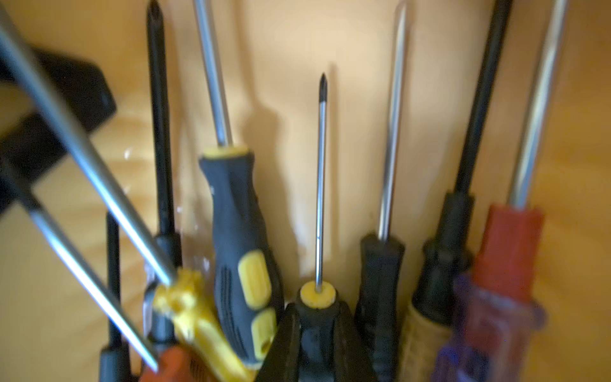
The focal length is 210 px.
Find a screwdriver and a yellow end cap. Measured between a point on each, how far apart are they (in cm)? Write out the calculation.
Screwdriver: pixel (249, 299), depth: about 7.2 cm
Yellow end cap: pixel (321, 300), depth: about 8.3 cm
Offset across the image: about 2.5 cm
Depth offset = 8.3 - 7.2 = 1.1 cm
Distance = sqrt(offset across the image^2 + depth offset^2) = sqrt(2.5^2 + 1.1^2) = 2.7 cm
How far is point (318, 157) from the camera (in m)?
0.078
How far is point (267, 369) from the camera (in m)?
0.062
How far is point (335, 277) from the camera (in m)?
0.095
